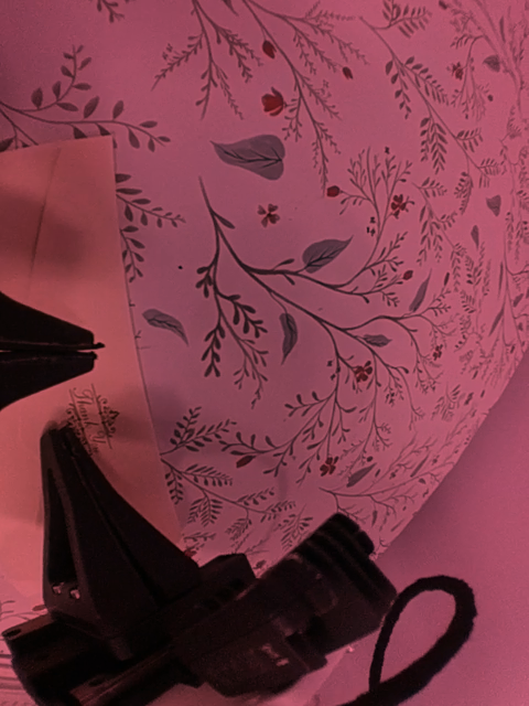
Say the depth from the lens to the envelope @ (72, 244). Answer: Around 117 mm
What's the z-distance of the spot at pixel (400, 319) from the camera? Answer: Around 237 mm
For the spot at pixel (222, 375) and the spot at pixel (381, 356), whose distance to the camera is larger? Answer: The spot at pixel (381, 356)
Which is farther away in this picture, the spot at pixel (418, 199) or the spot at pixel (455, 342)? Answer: The spot at pixel (455, 342)
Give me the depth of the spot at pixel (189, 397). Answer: Around 171 mm
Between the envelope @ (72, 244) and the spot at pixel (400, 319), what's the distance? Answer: Around 198 mm
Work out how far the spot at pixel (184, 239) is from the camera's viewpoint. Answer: Around 140 mm
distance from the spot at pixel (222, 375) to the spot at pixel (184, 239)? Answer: Around 67 mm
